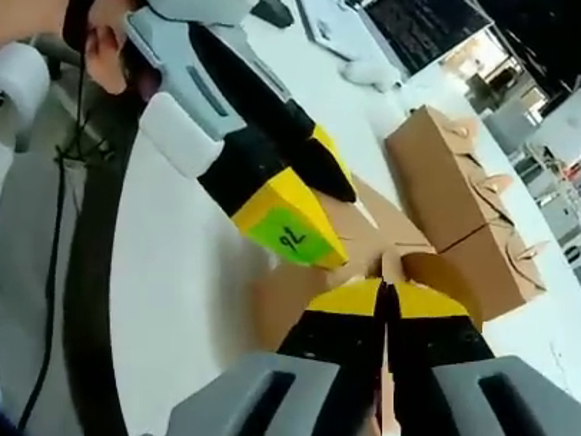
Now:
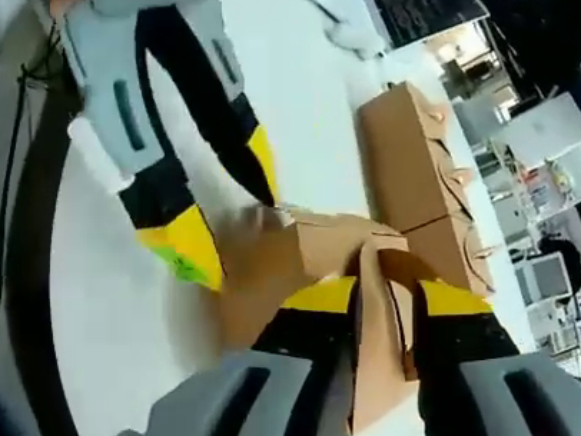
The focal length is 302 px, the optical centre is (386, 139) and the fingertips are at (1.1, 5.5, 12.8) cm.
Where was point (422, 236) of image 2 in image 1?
[464, 248]
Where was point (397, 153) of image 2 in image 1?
[428, 175]
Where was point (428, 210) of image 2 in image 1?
[468, 223]
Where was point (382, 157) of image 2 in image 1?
[416, 182]
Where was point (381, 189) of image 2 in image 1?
[421, 212]
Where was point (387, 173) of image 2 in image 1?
[423, 196]
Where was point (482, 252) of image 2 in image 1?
[526, 252]
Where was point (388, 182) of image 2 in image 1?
[426, 204]
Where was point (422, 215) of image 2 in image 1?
[463, 229]
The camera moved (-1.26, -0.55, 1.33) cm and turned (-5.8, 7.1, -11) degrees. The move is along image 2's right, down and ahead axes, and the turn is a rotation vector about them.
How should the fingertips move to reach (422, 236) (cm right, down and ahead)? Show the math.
Match in image 1: (464, 248)
Lens distortion: too large to triangulate
Depth by eye ≈ 30.8 cm
Right of the camera ≈ 3.8 cm
Down from the camera ≈ 10.3 cm
From the fingertips = (right, down, depth) - fingertips = (3.8, 10.3, 30.8) - (1.1, 5.5, 12.8) = (2.7, 4.8, 18.0) cm
Is that point where the fingertips would close? no
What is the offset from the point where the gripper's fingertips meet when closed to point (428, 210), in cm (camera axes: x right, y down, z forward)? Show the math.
Match in image 1: (468, 223)
Lens distortion: too large to triangulate
Depth by eye ≈ 31.6 cm
Right of the camera ≈ 4.5 cm
Down from the camera ≈ 7.6 cm
From the fingertips = (right, down, depth) - fingertips = (4.5, 7.6, 31.6) - (1.1, 5.5, 12.8) = (3.4, 2.1, 18.8) cm
Is that point where the fingertips would close? no
